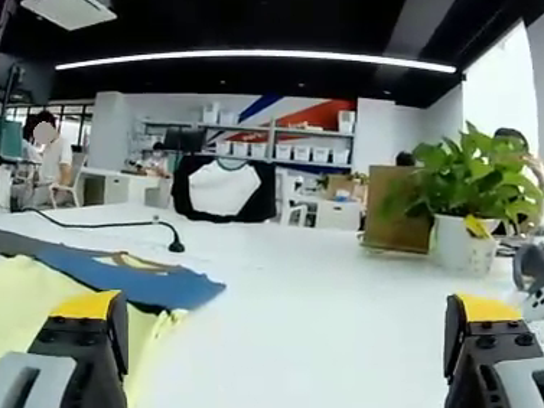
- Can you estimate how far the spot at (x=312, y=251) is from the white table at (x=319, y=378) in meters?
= 0.55
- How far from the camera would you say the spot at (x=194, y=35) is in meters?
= 3.81
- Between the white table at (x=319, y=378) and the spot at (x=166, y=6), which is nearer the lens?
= white table at (x=319, y=378)
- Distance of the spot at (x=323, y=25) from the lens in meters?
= 3.30
